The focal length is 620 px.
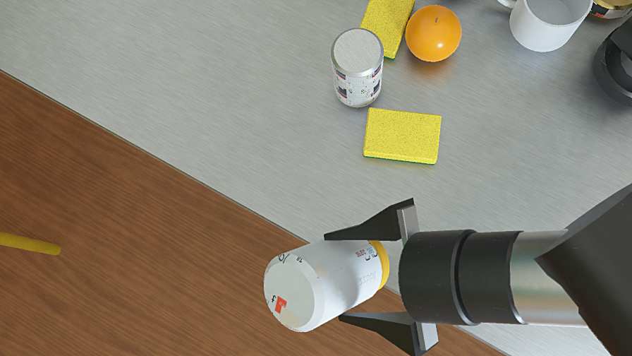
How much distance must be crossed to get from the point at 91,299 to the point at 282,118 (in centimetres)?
92.8

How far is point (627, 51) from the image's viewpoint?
0.776 meters

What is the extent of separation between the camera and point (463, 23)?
2.918ft

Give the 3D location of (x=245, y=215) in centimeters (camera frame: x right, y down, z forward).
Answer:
(-18.0, 9.4, 156.3)

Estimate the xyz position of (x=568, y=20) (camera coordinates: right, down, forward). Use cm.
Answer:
(35.9, -22.3, 87.5)

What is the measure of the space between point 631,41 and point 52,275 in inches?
54.89

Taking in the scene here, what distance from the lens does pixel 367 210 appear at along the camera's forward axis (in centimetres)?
84.1

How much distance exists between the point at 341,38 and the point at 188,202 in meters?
0.920

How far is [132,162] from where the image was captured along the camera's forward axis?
5.297ft

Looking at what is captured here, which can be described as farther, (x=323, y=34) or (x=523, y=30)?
(x=323, y=34)

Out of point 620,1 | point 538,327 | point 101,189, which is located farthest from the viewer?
point 101,189

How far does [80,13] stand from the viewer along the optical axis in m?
0.938

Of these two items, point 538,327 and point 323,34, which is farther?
point 323,34

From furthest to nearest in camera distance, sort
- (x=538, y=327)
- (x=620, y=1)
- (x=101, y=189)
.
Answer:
(x=101, y=189) > (x=620, y=1) > (x=538, y=327)

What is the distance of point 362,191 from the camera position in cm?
84.7

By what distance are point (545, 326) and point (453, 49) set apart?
384 millimetres

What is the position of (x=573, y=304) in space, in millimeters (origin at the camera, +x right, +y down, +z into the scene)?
(167, 82, 398)

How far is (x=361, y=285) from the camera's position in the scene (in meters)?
0.549

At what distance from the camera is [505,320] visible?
44.0 centimetres

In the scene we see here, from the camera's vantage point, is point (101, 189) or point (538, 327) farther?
point (101, 189)

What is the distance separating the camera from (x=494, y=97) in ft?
2.829

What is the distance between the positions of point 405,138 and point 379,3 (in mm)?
203

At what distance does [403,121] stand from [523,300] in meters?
0.446
